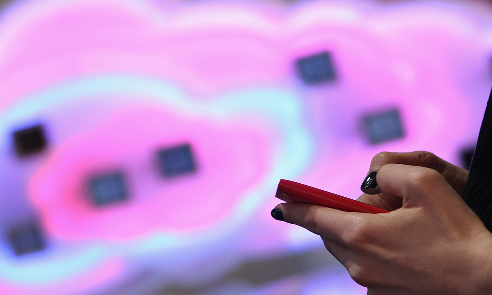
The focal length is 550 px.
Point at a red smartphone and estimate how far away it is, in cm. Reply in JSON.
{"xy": [321, 198], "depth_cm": 50.4}
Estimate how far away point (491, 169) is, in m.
0.483
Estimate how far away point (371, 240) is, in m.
0.459
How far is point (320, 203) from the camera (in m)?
0.506
